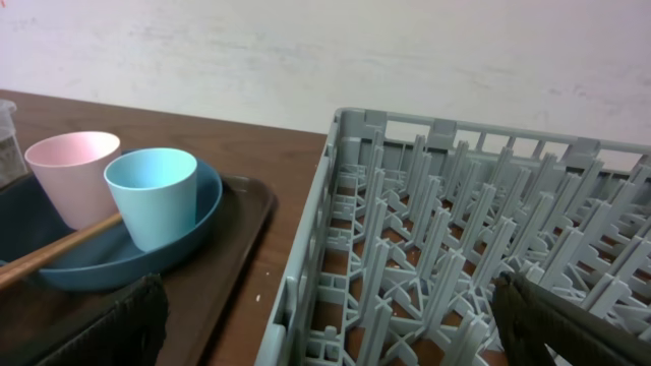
From the camera's perspective, does the hand sit right or left of the chopstick at (27, 263)?
(1) left
(2) right
2
Horizontally in the frame, is the hand to the right or left of the brown tray at (199, 283)?
(1) left
(2) right
2
If the gripper's fingertips can go 16 inches, is the glossy blue plate at (123, 263) close enough to reach in a straight line?
(1) No
(2) Yes
2
